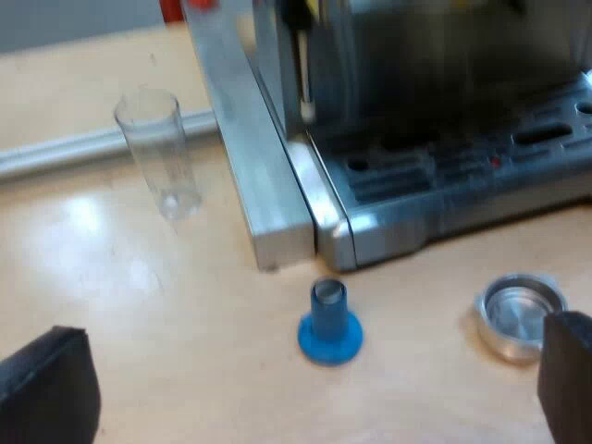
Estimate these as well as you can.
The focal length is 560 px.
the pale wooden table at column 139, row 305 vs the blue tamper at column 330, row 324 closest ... The blue tamper.
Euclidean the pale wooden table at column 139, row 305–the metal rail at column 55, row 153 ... 20.1 cm.
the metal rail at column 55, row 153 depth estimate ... 56.5 cm.
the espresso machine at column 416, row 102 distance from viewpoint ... 53.3 cm.
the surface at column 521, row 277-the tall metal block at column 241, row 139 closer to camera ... The surface at column 521, row 277.
